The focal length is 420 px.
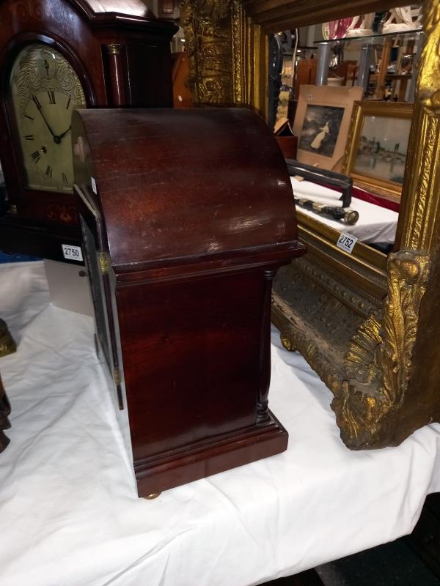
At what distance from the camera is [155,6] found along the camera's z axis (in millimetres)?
2438

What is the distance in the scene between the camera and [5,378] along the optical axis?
106 cm

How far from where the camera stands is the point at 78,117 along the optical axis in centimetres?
74

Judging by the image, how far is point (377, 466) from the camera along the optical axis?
31.9 inches

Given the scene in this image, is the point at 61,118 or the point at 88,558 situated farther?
the point at 61,118

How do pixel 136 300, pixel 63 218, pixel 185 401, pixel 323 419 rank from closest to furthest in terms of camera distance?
1. pixel 136 300
2. pixel 185 401
3. pixel 323 419
4. pixel 63 218

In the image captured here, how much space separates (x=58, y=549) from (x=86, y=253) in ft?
2.04

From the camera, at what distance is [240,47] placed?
3.70 feet

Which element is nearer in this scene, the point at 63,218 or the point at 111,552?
the point at 111,552

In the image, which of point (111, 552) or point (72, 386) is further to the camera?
point (72, 386)

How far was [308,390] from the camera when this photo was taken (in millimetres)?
998

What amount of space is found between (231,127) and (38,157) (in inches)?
27.2

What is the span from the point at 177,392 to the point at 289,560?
0.37 metres

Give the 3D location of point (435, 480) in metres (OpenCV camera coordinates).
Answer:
(0.47, 0.41, 0.90)

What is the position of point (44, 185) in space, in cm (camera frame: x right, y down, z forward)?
(-49, -30, 117)

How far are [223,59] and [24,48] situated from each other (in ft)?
1.72

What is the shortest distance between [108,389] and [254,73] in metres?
0.91

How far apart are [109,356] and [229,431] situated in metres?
0.28

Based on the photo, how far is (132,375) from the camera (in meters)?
0.68

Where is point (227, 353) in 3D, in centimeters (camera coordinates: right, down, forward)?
(1, 11, 74)

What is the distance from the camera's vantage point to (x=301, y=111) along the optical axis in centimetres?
121

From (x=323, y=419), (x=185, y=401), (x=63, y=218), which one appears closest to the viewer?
(x=185, y=401)

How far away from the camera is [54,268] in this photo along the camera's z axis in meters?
1.34
